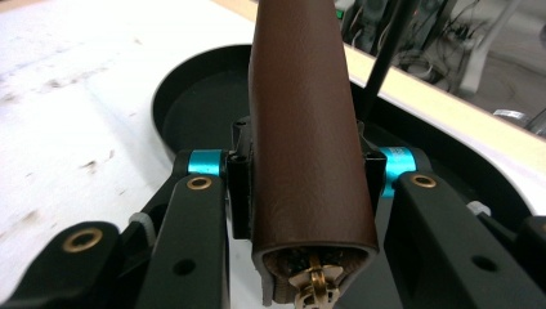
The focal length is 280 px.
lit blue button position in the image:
Lit blue button not visible.
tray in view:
Yes.
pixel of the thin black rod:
<384, 61>
